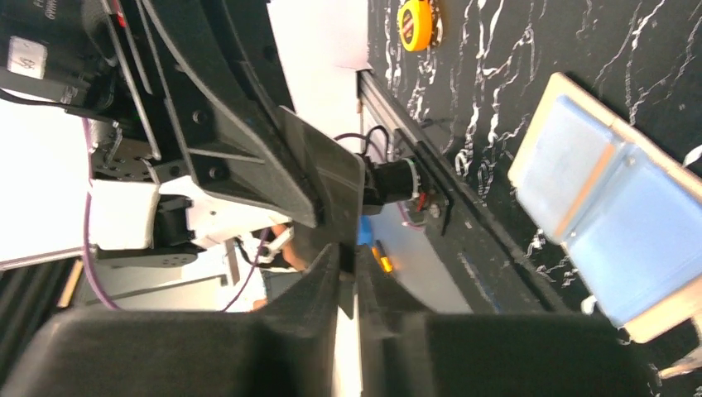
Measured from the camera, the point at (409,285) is 70.6 cm away.
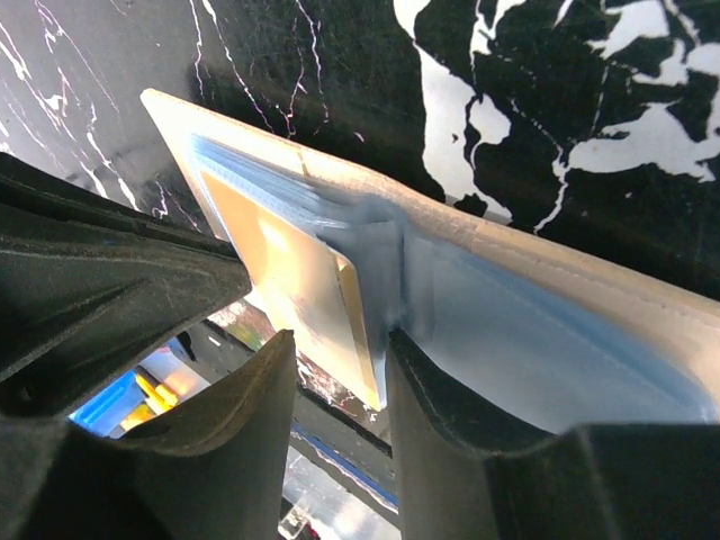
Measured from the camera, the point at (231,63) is 11.5 cm away.
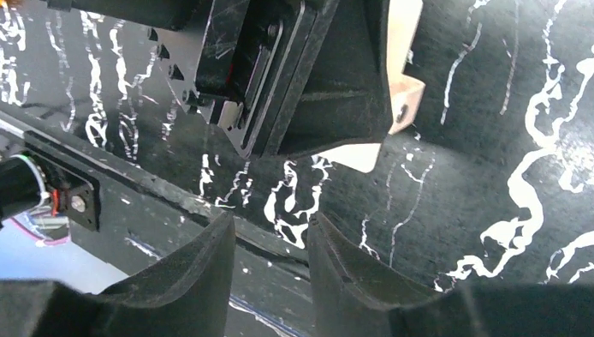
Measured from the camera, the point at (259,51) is 11.4 cm away.
